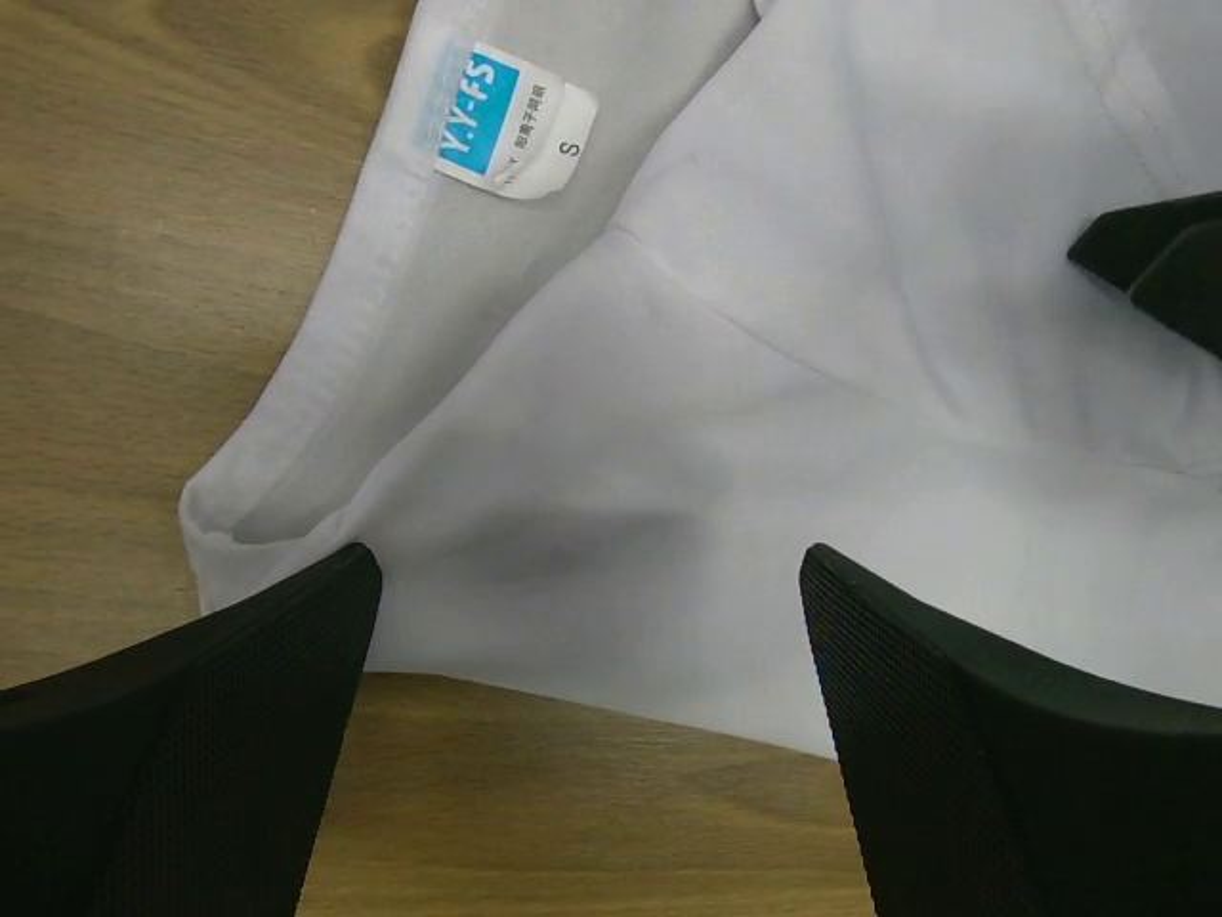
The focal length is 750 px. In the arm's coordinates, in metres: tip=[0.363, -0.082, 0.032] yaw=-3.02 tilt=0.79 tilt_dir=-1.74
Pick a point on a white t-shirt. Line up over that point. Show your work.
White t-shirt: pixel (795, 319)
Spot straight below the gripper: (568, 546)
Error right in the image ≈ 0.055 m
Error up in the image ≈ 0.050 m
Image right, in the arm's axes = (cos(yaw), sin(yaw)) = (cos(-3.02), sin(-3.02)) = (-0.993, -0.121)
Image up, in the arm's axes = (-sin(yaw), cos(yaw)) = (0.121, -0.993)
Move = error right * image right + error up * image up = 0.055 * (-0.993, -0.121) + 0.050 * (0.121, -0.993) = (-0.049, -0.056) m
Goal = tip + move = (0.363, -0.082) + (-0.049, -0.056) = (0.314, -0.138) m
Length of the move = sqrt((-0.049)^2 + (-0.056)^2) = 0.074 m
Lined up before the move (within 0.02 m)? 0.074 >= 0.02, so no
